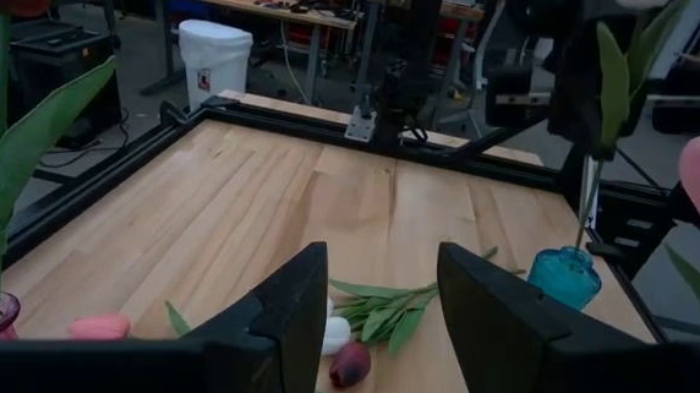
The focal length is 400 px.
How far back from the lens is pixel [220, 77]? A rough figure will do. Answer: 2.62 metres
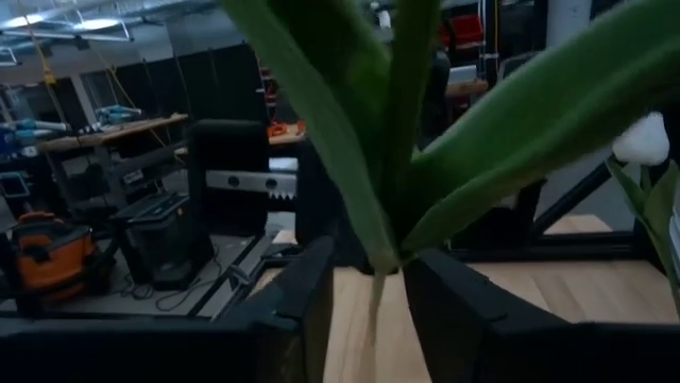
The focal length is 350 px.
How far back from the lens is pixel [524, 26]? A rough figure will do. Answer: 4.42 metres
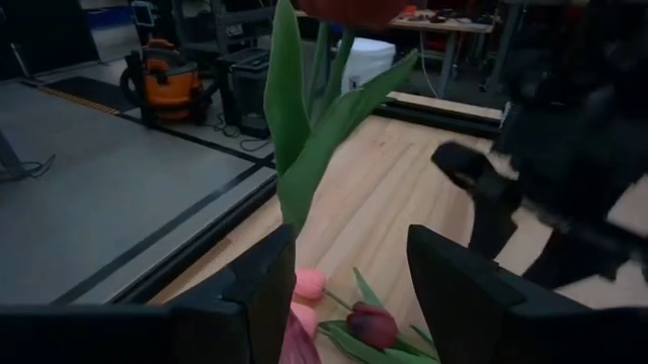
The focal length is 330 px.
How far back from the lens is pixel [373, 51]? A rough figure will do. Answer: 2.48 metres
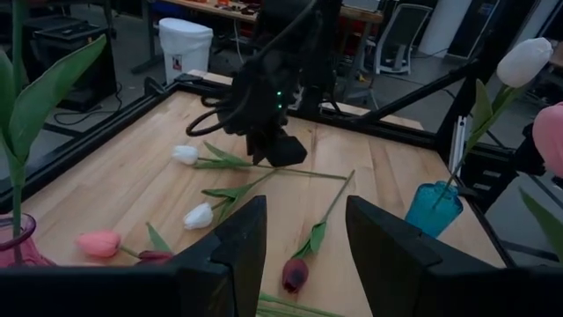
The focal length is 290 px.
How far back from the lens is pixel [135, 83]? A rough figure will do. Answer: 2.80 metres
